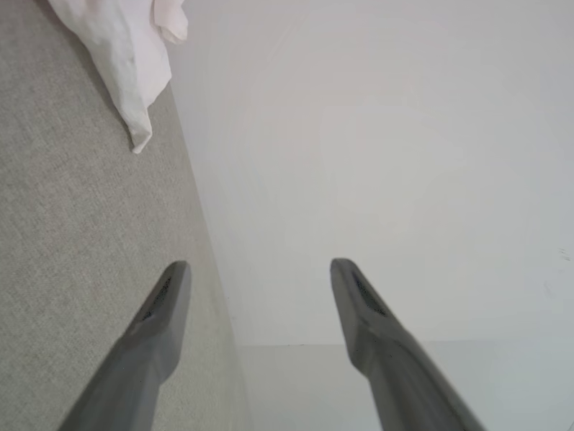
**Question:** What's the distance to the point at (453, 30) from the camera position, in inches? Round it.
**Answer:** 19 in

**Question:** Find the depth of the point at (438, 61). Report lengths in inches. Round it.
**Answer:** 20 in

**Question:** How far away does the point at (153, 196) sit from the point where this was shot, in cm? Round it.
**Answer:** 30 cm

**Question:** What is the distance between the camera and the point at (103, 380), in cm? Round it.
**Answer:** 7 cm

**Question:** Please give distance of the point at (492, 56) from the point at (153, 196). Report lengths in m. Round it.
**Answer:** 0.50 m

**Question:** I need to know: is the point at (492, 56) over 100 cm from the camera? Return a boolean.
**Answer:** False

